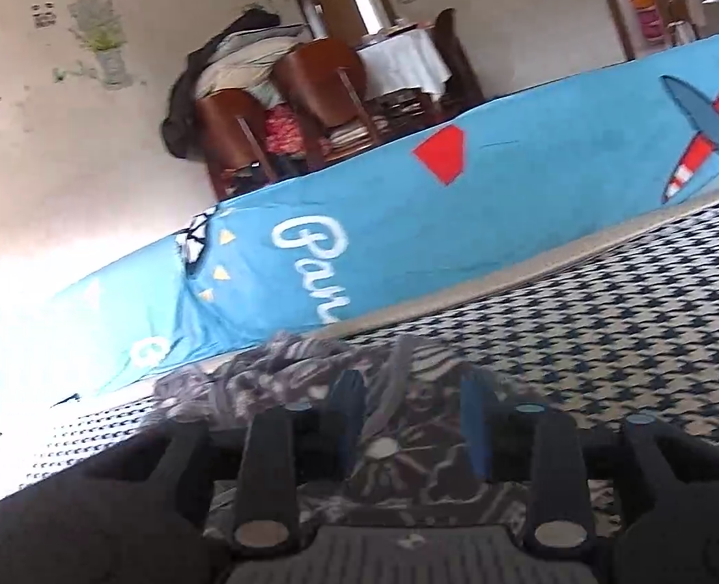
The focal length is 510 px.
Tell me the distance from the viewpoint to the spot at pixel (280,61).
around 172.8 cm
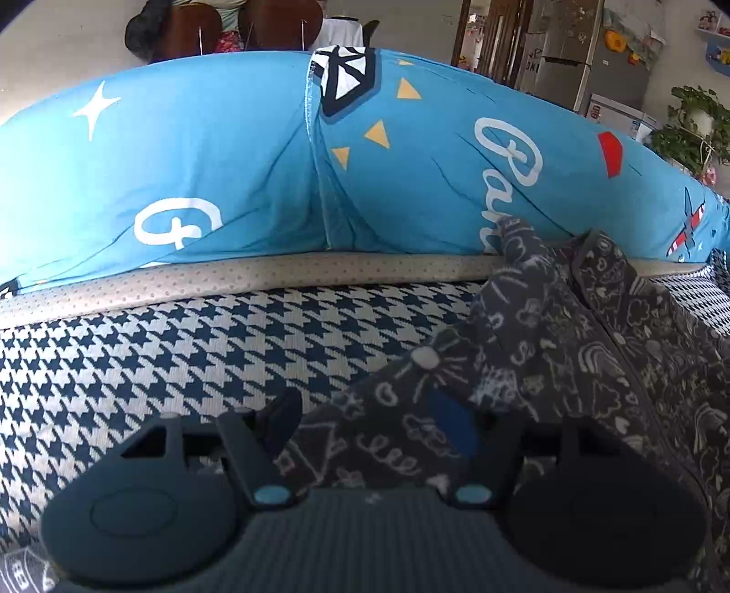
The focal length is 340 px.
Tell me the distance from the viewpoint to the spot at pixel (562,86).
around 166.3 cm
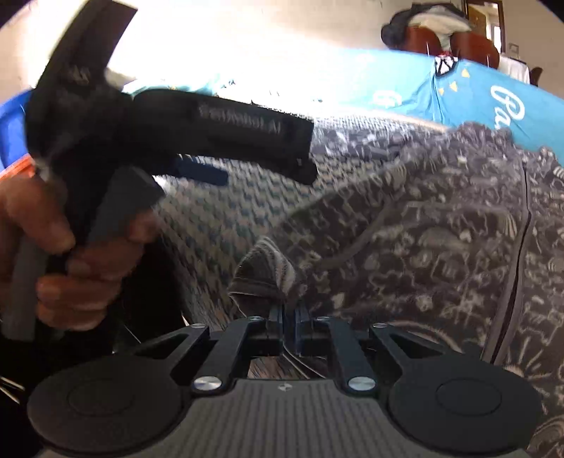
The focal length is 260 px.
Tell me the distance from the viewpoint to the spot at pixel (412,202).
around 21.8 cm
